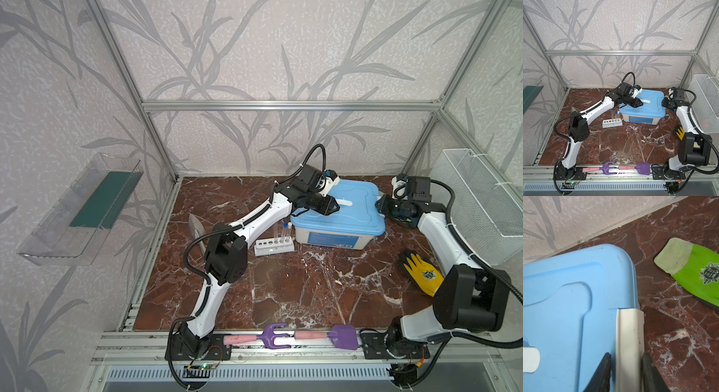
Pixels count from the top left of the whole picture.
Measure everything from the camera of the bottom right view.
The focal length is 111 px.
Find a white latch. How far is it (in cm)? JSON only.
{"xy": [629, 331], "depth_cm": 9.5}
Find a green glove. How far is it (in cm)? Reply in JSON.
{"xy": [710, 277], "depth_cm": 22.9}
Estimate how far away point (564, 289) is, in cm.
13.2
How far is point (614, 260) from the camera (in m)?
0.113
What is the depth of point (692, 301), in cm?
24.5
